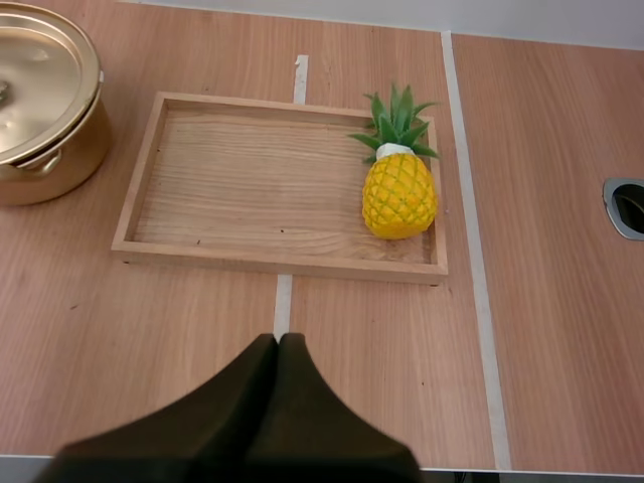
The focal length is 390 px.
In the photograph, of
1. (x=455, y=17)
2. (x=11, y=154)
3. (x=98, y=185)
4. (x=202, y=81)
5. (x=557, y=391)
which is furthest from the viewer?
(x=455, y=17)

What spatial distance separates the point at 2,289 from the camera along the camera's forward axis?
0.979ft

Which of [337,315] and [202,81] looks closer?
[337,315]

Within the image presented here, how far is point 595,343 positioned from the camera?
1.040ft

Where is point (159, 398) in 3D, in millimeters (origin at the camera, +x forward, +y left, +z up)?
(276, 118, -110)

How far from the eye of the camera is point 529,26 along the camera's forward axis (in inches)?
17.39

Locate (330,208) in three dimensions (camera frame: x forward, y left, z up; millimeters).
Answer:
(338, -5, 32)

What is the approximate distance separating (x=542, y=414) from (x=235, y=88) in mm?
399

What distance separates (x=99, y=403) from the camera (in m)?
0.272

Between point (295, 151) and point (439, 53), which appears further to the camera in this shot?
point (439, 53)

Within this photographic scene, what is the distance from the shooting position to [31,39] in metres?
0.310

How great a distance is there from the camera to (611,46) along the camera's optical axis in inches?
18.22

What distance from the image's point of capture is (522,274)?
1.106ft

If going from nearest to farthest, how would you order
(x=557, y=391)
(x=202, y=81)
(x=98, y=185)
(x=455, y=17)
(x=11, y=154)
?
(x=11, y=154) < (x=557, y=391) < (x=98, y=185) < (x=202, y=81) < (x=455, y=17)

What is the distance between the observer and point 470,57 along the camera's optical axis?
17.21 inches

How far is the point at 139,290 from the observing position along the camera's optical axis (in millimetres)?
306

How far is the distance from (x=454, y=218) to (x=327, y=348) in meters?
0.164

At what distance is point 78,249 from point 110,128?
0.118m

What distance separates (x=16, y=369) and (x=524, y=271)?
1.331 feet

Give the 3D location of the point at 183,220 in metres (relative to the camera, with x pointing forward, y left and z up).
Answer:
(0.323, 0.117, 0.020)

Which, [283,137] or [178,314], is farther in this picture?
[283,137]

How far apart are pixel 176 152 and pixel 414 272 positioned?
0.232m

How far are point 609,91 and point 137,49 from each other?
1.701 feet
